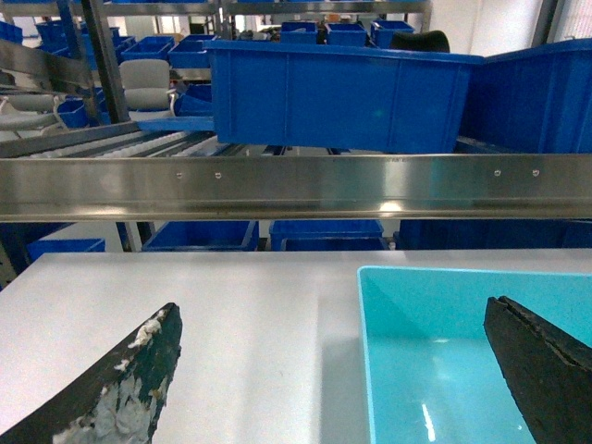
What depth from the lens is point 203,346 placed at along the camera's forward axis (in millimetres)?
457

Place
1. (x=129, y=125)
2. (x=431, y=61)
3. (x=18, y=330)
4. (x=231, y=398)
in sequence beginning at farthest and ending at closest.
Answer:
(x=129, y=125), (x=431, y=61), (x=18, y=330), (x=231, y=398)

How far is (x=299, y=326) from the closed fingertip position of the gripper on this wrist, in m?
0.397

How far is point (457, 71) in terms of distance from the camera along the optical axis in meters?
0.634

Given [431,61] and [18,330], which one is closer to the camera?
[18,330]

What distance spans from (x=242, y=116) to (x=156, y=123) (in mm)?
695

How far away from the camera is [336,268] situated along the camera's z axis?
1.972 ft

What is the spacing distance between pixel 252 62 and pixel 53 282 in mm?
486

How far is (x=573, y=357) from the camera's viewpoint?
75 millimetres

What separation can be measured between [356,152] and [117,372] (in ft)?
2.179

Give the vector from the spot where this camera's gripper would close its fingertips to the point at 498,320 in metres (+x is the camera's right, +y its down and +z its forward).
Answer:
(0.044, 0.002, 0.002)

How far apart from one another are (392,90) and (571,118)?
0.885 feet

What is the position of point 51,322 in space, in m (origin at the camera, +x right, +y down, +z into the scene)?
(-0.344, 0.125, 0.503)

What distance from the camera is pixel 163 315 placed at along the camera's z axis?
8.9cm

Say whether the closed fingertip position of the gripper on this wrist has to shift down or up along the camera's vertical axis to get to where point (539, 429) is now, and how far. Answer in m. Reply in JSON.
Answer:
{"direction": "down", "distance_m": 0.023}

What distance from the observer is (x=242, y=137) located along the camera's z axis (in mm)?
695

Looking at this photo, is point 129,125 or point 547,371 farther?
point 129,125

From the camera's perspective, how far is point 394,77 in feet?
2.093

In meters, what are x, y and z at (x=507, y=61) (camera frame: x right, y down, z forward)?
(0.355, -0.298, 0.653)

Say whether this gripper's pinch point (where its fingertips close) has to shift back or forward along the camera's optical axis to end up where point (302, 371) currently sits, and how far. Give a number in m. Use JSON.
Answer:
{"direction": "forward", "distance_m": 0.320}

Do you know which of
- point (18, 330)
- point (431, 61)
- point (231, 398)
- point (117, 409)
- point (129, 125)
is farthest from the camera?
point (129, 125)

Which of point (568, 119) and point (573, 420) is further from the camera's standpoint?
point (568, 119)

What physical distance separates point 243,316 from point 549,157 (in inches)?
19.30

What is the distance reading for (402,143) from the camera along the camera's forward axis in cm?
69.1

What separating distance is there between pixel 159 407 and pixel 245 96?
64.2 centimetres

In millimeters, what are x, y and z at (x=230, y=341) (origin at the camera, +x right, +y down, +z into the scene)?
(-92, 138, 463)

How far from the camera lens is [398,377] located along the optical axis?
0.405 metres
